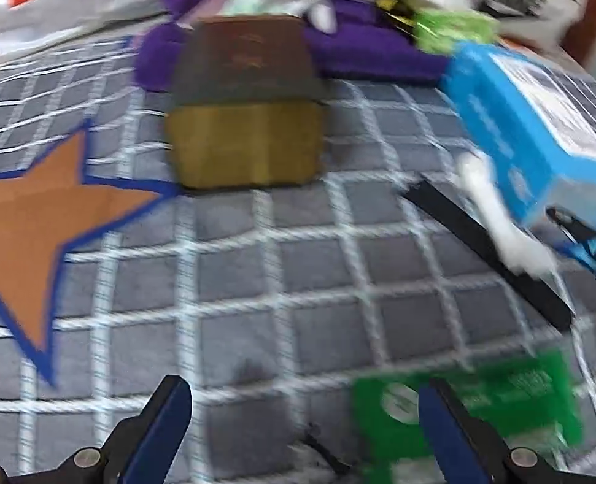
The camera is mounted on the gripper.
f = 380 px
Input: Determine whether the surface at 291,119 or the surface at 415,43 is closer to the camera.
Output: surface at 291,119
Input: Determine whether the surface at 120,358 or the surface at 561,253 is closer to the camera.
Output: surface at 120,358
Input: Determine whether the surface at 431,86 or the surface at 557,419 is closer to the camera.
Output: surface at 557,419
